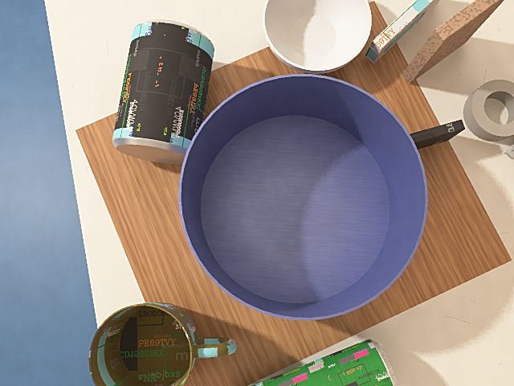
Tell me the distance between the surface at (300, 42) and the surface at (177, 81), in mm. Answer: ~144 millimeters
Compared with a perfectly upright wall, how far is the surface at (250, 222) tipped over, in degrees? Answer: ~90 deg
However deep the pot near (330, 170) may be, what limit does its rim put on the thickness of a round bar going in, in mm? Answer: ~182 millimeters
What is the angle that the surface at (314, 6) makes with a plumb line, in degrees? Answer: ~56 deg
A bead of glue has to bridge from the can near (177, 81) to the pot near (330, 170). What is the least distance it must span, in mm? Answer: ~5 millimeters
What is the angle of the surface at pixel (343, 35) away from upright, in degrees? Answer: ~57 deg
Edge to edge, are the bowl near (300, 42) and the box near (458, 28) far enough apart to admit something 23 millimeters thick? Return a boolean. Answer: true
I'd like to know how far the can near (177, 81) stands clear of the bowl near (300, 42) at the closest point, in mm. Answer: ~48 millimeters
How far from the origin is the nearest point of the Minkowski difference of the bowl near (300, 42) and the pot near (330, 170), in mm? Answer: ~29 millimeters
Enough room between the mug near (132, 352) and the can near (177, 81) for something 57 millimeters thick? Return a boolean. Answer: true
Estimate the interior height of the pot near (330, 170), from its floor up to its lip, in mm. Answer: ~86 millimeters
